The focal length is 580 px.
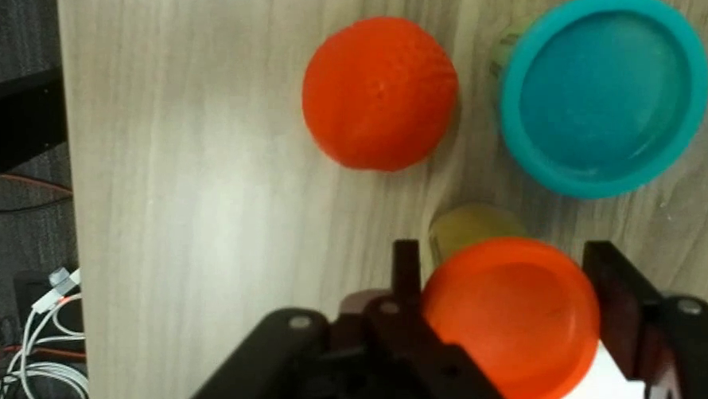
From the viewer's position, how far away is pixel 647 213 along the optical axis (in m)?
0.206

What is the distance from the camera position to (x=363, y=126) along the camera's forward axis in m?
0.149

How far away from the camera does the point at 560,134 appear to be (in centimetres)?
14.4

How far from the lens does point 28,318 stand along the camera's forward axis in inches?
57.34

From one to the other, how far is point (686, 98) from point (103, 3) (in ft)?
0.555

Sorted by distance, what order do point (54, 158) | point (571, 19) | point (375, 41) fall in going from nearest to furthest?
point (571, 19) < point (375, 41) < point (54, 158)

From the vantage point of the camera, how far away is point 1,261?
4.686ft

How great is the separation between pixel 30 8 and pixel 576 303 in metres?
1.356

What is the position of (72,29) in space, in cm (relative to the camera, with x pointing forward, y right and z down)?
(18.9, -8.7, -5.3)

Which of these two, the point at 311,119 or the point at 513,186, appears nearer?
the point at 311,119

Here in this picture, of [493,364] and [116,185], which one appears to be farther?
[116,185]

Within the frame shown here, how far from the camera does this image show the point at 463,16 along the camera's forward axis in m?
0.183

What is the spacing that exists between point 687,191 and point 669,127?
7.3cm

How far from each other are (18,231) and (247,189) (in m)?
1.401

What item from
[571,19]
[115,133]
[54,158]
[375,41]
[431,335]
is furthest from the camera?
[54,158]

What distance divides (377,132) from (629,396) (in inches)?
6.43

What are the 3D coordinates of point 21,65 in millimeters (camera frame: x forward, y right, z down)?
(1274, -691, -280)

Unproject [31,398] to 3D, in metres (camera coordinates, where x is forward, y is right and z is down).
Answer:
(1.532, -0.803, 0.498)

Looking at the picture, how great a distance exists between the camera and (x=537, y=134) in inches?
5.67

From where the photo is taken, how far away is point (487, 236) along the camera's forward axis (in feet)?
0.520

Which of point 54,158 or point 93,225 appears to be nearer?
point 93,225

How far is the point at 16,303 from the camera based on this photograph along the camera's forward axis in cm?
146.7

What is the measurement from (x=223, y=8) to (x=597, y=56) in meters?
0.113
